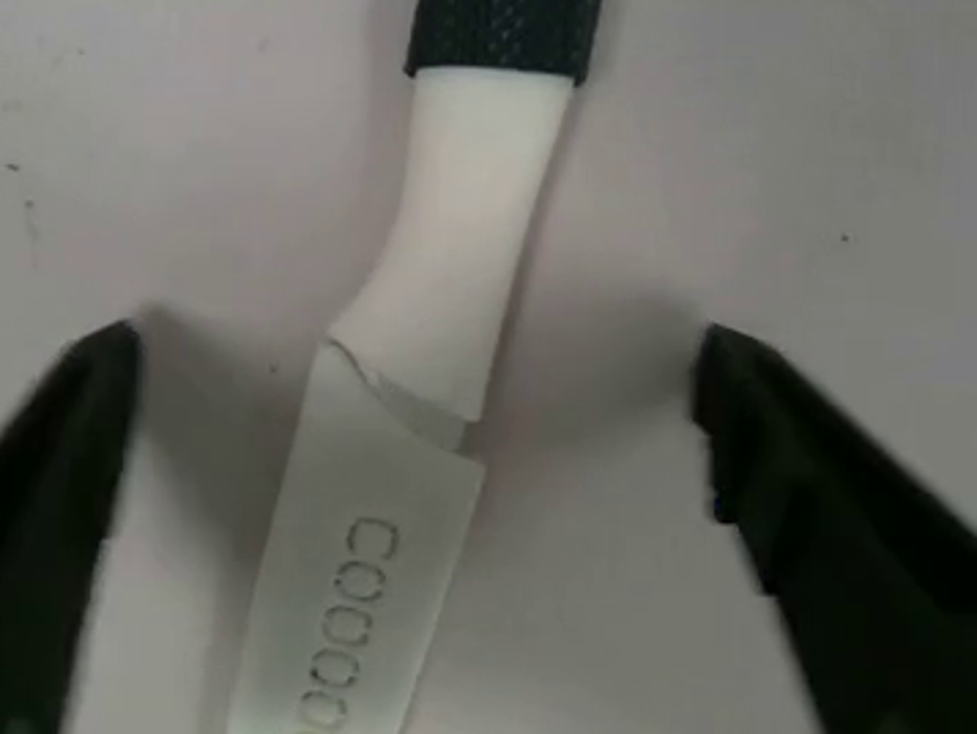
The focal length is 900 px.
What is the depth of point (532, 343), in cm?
11.5
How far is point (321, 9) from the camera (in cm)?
10.3
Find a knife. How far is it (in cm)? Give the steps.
Pixel: (379, 491)
Endpoints: (327, 338), (489, 380)
Span in pixels = √((489 − 327)² + (380 − 338)²) = 167 px
Physical span ≈ 2.1 cm
Distance from the camera = focal length × physical span / span in pixels = 900 × 2.1 / 167 = 11.3 cm
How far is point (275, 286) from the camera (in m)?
0.112
